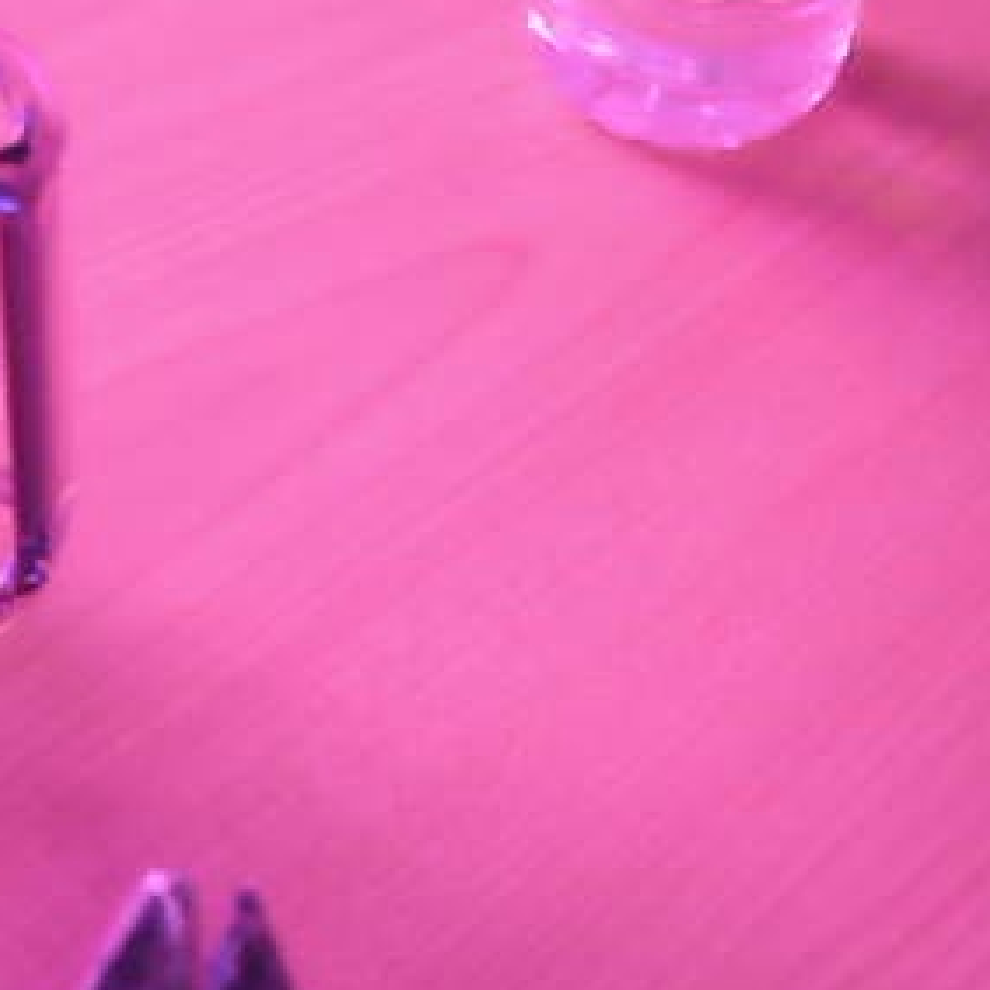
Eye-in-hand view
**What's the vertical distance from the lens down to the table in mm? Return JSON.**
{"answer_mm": 190}

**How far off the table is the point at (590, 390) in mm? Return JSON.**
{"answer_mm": 0}

